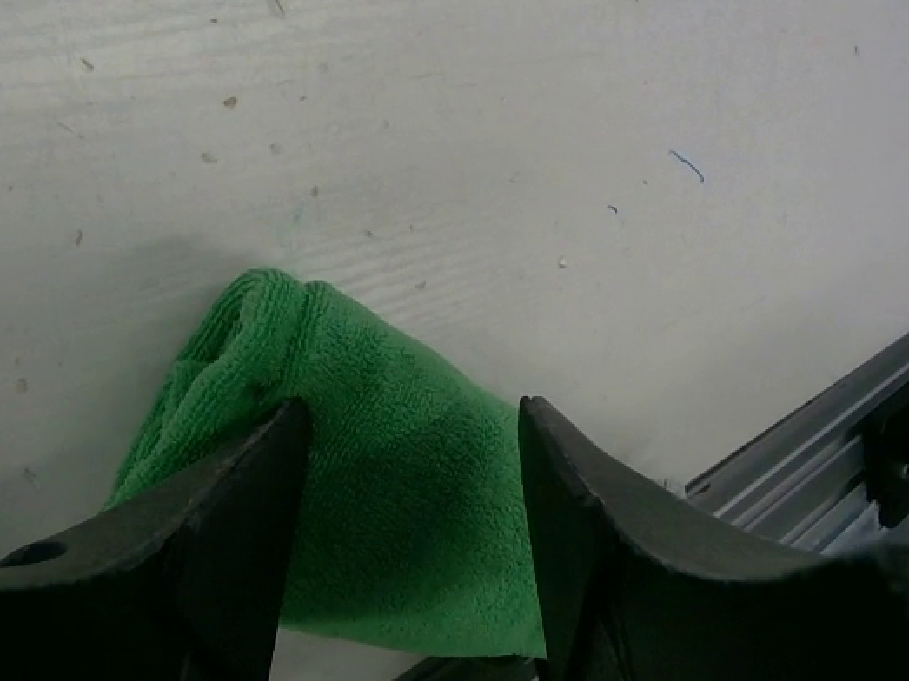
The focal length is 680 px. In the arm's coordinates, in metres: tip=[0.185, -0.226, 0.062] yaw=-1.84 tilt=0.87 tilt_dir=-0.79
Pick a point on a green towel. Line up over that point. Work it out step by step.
Green towel: at (411, 551)
Spot straight below the gripper: (394, 397)
Gap right in the image: about 0.002 m
Gap up in the image: about -0.037 m
Image right, in the arm's axes = (cos(yaw), sin(yaw)) = (cos(-1.84), sin(-1.84)) = (-0.266, -0.964)
Image up, in the arm's axes = (-sin(yaw), cos(yaw)) = (0.964, -0.266)
Move = gap right * image right + gap up * image up = 0.002 * (-0.266, -0.964) + (-0.037) * (0.964, -0.266) = (-0.036, 0.008) m
Target = tip + move = (0.185, -0.226) + (-0.036, 0.008) = (0.149, -0.218) m
Distance to move = sqrt((-0.036)^2 + 0.008^2) = 0.037 m
Lined up before moving (within 0.02 m)? 0.037 >= 0.02, so no
